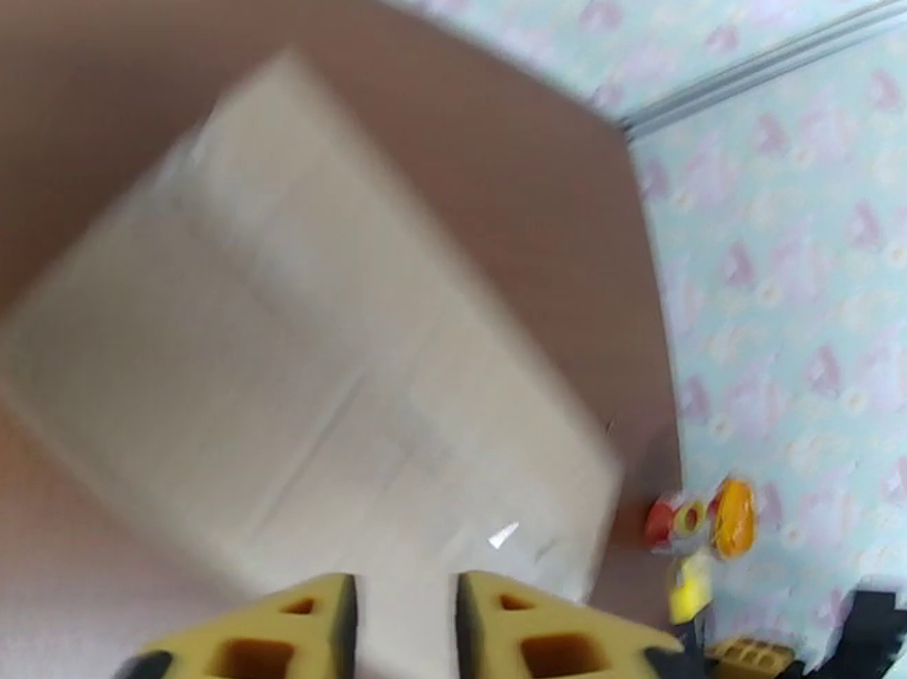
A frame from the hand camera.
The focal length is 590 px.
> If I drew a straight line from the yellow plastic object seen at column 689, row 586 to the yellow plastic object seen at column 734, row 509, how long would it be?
Around 0.348 m, point to point.
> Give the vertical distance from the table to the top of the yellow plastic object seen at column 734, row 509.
Its top is 0.116 m up.
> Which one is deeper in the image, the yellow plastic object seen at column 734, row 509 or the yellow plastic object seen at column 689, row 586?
The yellow plastic object seen at column 734, row 509 is further away.
